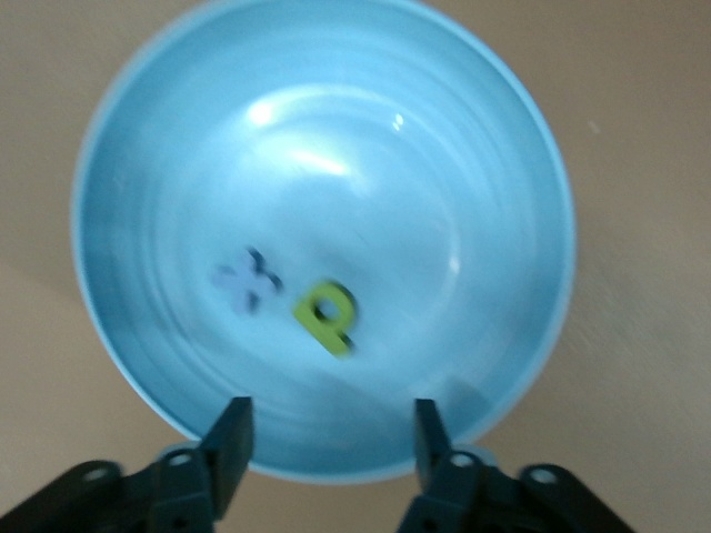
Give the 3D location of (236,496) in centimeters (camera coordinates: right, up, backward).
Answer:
(-6.5, -12.0, -22.7)

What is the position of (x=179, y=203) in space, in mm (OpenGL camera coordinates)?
(-78, 29, -187)

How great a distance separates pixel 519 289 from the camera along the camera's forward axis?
0.579 ft

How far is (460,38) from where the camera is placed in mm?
152

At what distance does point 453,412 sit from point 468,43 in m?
0.146

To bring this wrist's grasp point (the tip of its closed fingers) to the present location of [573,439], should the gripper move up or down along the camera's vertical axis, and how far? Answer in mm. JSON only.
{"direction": "down", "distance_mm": 20}

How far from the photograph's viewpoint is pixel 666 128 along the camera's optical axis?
17.6 centimetres

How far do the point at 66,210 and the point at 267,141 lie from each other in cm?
10.3

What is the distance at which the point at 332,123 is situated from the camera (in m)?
0.178

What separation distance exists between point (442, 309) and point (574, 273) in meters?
0.061

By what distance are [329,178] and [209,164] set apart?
5.2 cm

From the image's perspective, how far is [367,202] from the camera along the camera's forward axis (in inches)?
7.25

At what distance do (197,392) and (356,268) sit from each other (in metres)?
0.093

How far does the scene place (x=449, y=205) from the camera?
181 mm

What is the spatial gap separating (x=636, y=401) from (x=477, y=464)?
13.5 centimetres

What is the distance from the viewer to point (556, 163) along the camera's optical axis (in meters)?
0.158

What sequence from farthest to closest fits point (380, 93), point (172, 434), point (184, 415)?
point (172, 434) → point (184, 415) → point (380, 93)

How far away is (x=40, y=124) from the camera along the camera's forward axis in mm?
191

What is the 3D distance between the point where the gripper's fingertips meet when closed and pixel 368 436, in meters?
0.037

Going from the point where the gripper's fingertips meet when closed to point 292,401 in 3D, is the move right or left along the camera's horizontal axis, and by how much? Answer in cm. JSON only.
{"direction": "left", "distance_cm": 2.1}

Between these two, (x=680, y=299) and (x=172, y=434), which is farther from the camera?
(x=172, y=434)

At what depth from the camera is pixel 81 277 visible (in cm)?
17.6

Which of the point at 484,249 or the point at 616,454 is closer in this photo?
the point at 484,249

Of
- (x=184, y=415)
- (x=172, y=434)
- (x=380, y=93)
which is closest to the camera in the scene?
(x=380, y=93)

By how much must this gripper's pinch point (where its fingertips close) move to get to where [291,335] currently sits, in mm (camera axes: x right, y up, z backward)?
(-21, 33, -34)

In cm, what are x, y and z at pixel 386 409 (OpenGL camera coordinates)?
(1.2, -6.3, -19.7)
